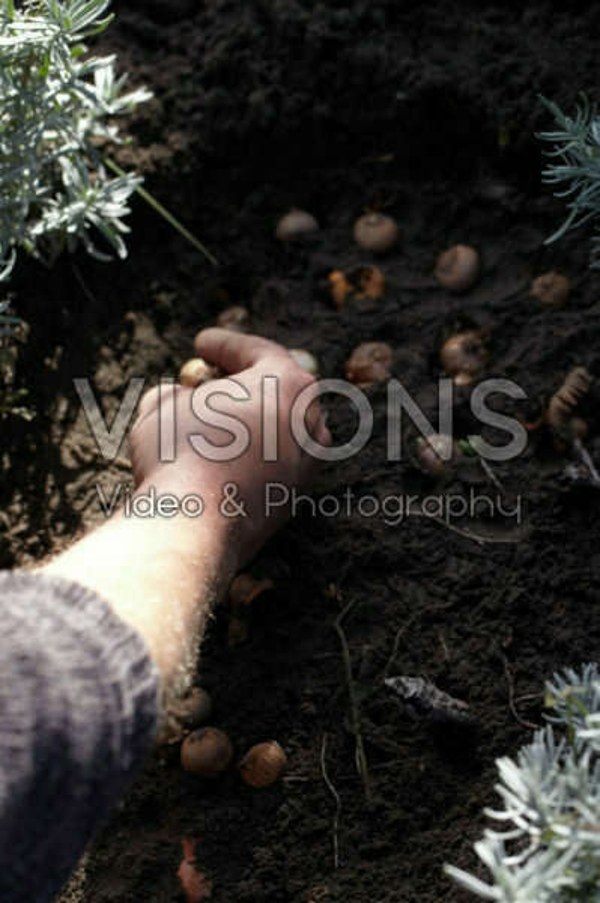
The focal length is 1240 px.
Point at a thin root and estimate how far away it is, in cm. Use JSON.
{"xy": [354, 703], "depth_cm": 64.0}
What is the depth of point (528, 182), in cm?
75.9
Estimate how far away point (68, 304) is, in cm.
76.7
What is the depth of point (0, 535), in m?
0.710
